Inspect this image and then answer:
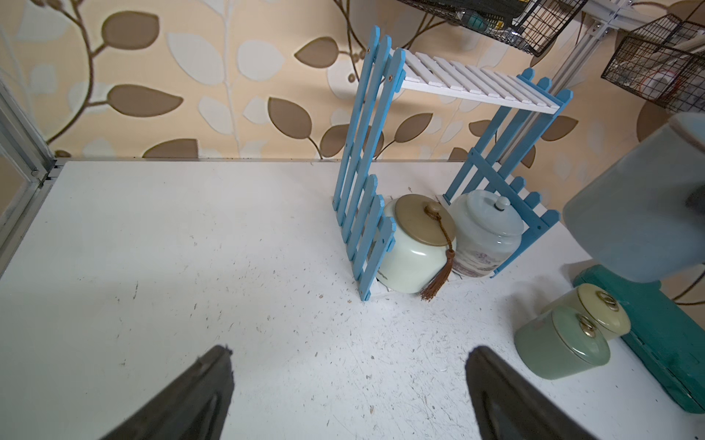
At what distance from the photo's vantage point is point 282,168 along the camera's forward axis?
1.807 ft

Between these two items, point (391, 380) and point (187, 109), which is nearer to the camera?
point (391, 380)

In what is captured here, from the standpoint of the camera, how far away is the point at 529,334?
389 millimetres

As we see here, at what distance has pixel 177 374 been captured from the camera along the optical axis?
27.6cm

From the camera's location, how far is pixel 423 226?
0.348 meters

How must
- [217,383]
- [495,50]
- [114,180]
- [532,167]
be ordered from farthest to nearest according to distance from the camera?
[532,167] → [495,50] → [114,180] → [217,383]

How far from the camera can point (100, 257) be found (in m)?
0.334

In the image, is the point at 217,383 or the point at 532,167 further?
the point at 532,167

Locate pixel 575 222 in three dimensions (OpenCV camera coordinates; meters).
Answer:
(0.192, 0.003, 0.210)

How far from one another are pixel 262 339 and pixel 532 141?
50.3 cm

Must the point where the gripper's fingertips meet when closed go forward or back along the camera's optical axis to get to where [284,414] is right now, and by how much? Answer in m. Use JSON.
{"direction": "forward", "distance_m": 0.182}

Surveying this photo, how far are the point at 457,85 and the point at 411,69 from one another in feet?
0.194

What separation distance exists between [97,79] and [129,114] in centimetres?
5.8

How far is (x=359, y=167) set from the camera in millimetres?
371

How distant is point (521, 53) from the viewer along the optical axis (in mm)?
661

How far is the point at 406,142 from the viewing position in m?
0.709

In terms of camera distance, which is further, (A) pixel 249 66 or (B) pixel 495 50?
(B) pixel 495 50

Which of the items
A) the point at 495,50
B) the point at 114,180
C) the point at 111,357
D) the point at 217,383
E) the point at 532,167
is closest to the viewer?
the point at 217,383

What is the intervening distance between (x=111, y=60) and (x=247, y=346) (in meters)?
0.459

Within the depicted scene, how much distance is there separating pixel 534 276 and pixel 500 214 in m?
0.238

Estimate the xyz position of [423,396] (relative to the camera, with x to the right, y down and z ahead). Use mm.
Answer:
(95, 220, 324)

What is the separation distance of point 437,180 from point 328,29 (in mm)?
428

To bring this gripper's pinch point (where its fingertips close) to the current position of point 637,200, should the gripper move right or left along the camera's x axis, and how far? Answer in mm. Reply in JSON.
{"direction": "right", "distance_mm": 203}

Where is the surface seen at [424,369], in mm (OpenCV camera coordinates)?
(103, 200, 348)

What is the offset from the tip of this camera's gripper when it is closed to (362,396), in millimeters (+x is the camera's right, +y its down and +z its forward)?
(13, 158, 212)

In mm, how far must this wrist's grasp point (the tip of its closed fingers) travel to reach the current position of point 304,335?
268

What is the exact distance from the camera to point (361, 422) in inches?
11.41
